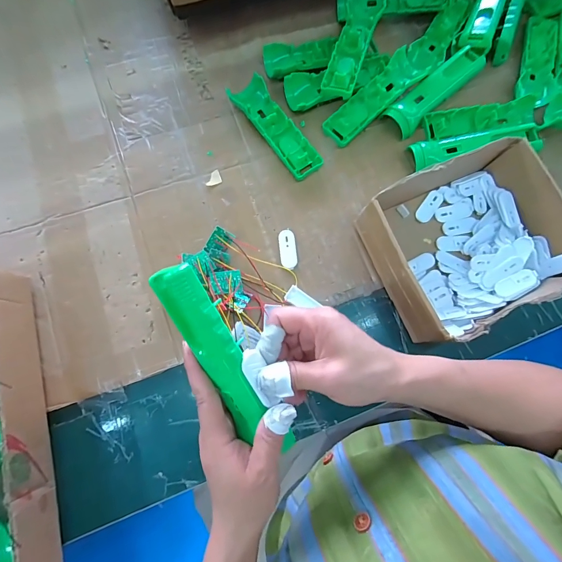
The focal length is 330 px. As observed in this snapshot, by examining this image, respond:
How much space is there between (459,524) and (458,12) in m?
0.65

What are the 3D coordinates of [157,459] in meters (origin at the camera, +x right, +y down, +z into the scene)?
(-0.134, 0.193, 0.354)

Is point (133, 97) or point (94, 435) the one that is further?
point (133, 97)

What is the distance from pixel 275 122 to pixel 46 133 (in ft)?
1.03

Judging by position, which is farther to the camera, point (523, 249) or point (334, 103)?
point (334, 103)

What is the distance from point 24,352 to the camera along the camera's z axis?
342mm

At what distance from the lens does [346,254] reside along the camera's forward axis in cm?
41.5

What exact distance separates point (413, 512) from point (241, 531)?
0.12 meters

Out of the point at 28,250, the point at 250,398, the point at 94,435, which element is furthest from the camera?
the point at 28,250

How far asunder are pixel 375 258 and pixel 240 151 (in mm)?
231

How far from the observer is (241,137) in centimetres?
45.2

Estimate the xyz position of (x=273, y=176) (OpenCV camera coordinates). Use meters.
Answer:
(-0.010, -0.139, 0.436)

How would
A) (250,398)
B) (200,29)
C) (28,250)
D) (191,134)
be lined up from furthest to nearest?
(200,29), (191,134), (28,250), (250,398)

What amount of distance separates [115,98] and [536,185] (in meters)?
0.56

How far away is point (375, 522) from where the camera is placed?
227 millimetres

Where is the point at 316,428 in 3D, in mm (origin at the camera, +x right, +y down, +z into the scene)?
(40, 165, 365)

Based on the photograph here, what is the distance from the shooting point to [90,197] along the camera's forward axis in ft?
1.38

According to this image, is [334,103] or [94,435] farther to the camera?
[334,103]

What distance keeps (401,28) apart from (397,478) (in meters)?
0.62

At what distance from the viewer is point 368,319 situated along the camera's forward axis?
400 millimetres

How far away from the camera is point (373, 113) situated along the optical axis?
1.438 ft

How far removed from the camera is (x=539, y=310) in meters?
0.41

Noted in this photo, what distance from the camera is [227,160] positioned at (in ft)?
1.44
